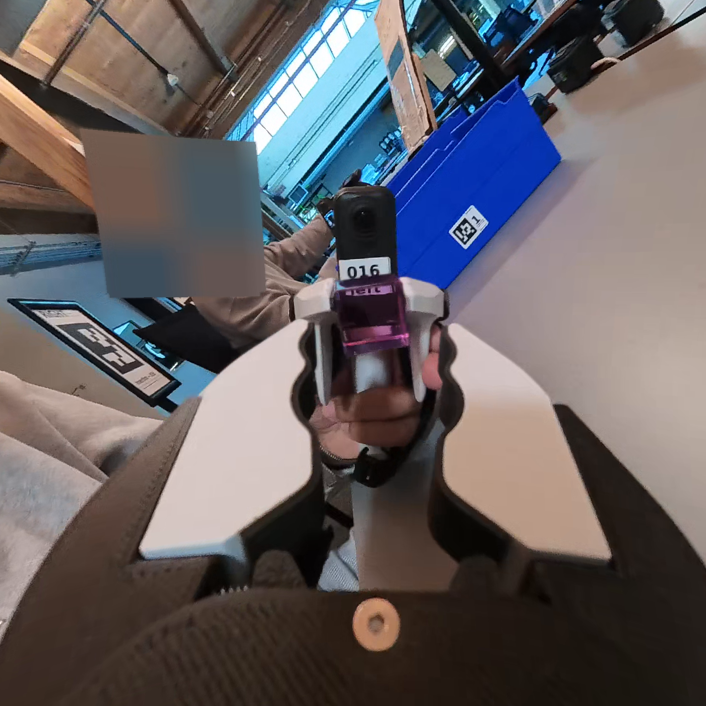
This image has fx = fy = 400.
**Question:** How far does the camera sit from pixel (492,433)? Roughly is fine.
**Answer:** 8 cm

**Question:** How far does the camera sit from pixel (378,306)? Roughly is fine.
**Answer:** 15 cm

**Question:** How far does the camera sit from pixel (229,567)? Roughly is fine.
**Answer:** 7 cm

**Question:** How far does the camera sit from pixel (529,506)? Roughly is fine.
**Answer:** 7 cm

